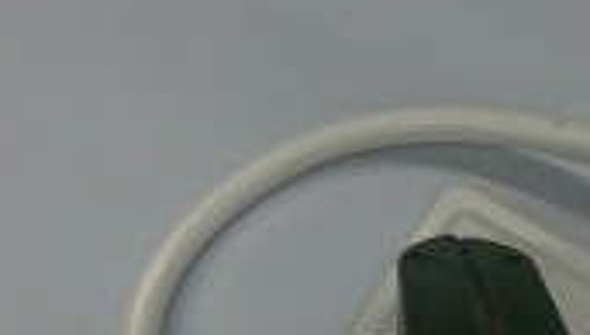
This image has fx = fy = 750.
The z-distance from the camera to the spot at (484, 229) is 10.0 centimetres.
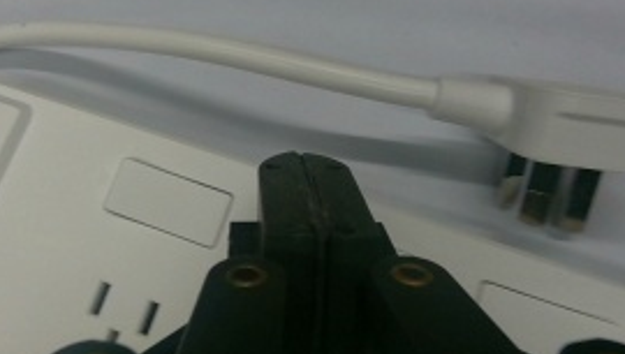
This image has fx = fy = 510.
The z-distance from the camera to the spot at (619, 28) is 15.7 centimetres.
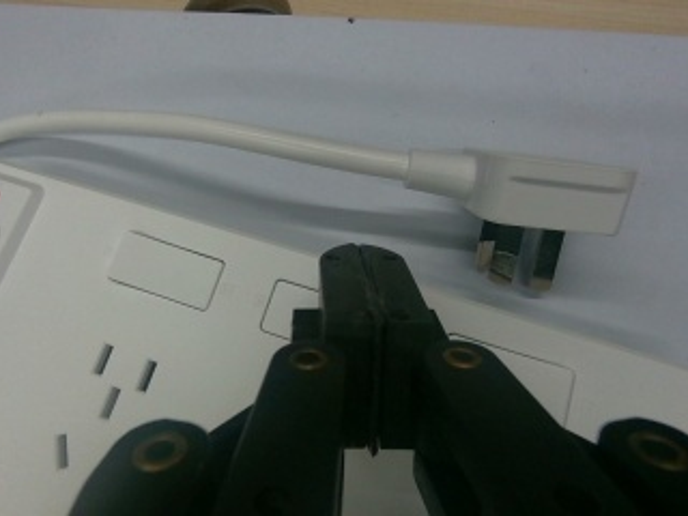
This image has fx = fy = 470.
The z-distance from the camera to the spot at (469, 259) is 14.2 centimetres.
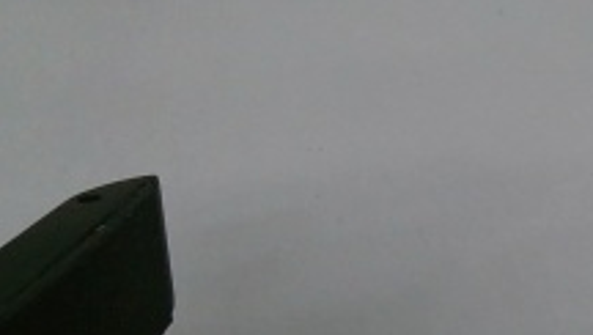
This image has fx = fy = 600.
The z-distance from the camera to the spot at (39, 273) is 7.2 centimetres.
